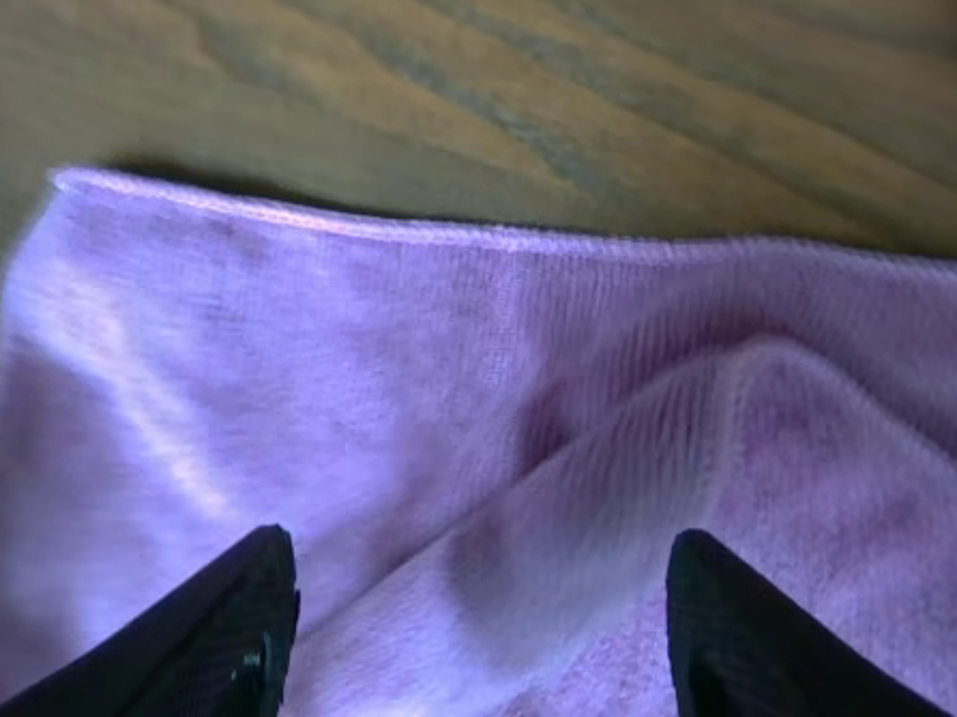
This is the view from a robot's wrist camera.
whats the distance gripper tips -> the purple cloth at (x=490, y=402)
0.069 m.

